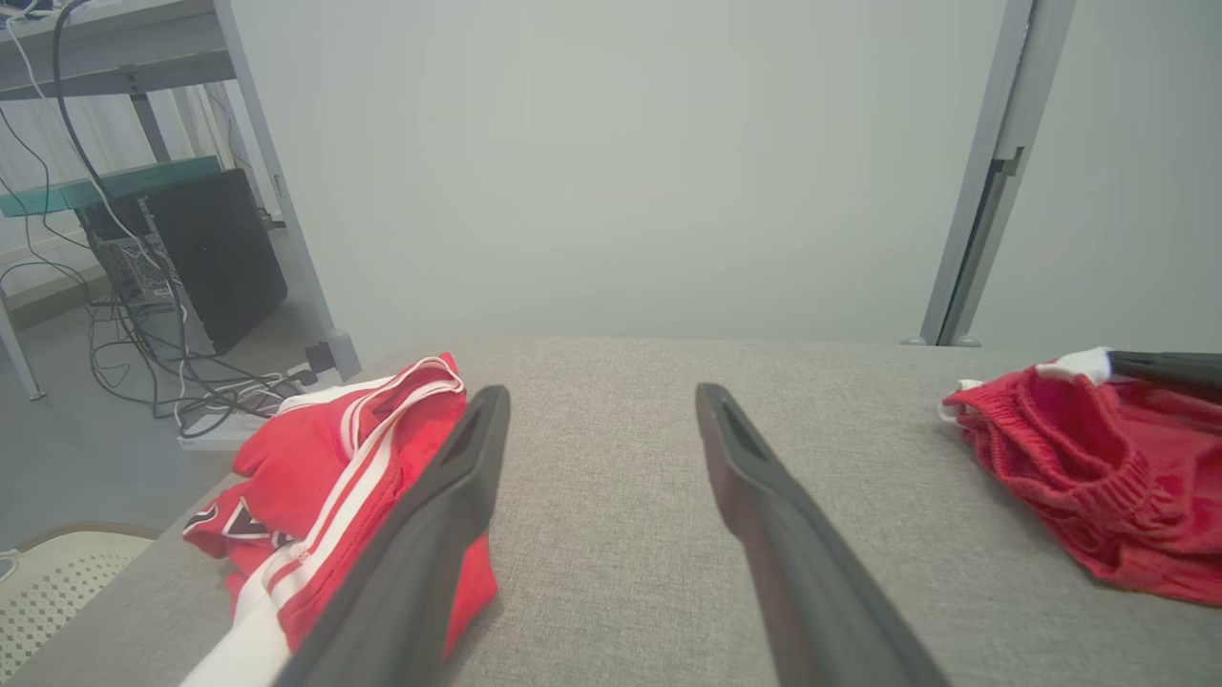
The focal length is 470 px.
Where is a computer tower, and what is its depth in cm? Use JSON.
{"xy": [193, 218], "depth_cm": 116.8}
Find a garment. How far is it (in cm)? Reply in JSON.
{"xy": [1096, 445], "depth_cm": 20.6}
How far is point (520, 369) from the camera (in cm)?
39.8
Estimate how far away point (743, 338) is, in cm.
70.8
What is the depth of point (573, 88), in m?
0.579
